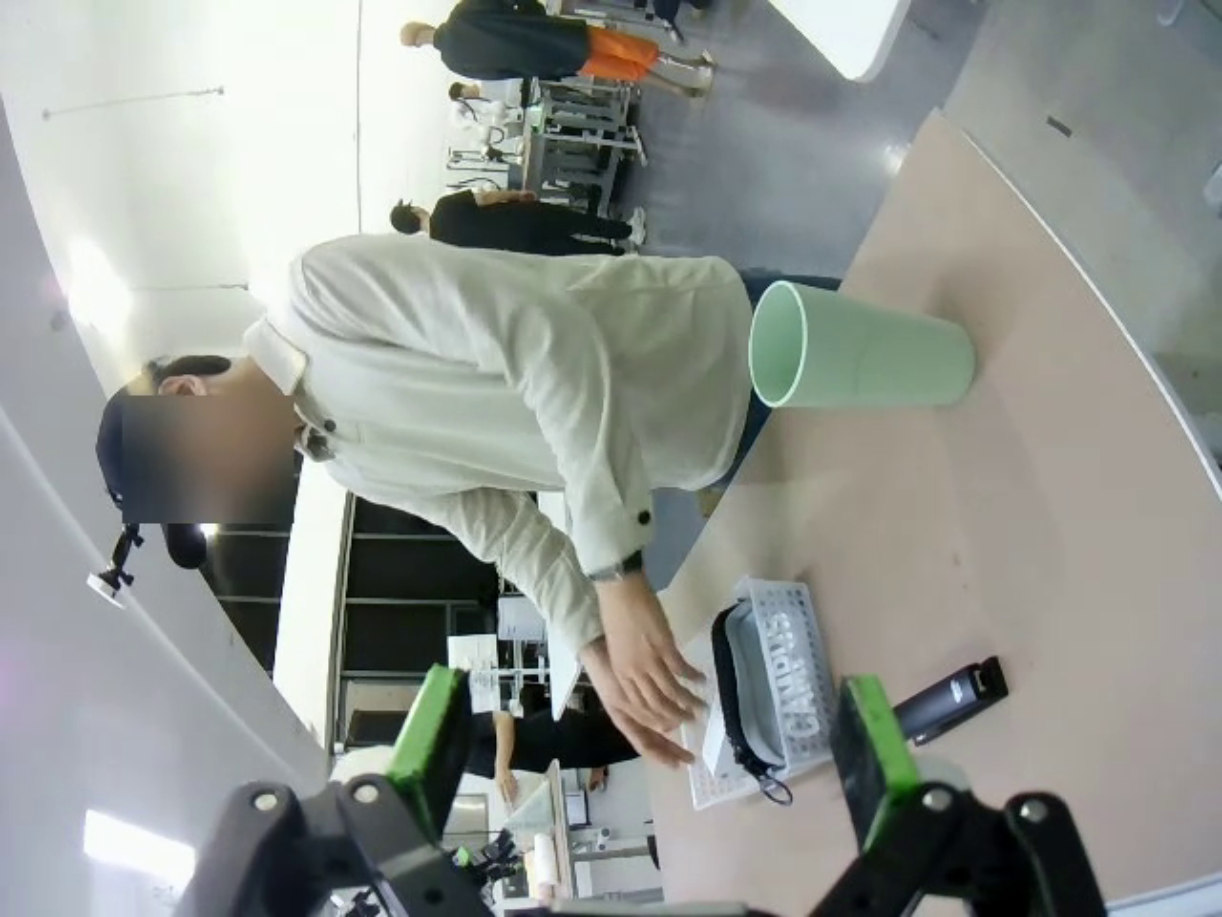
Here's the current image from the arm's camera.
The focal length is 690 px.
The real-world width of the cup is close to 7.1cm.
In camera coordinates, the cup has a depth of 42.8cm.
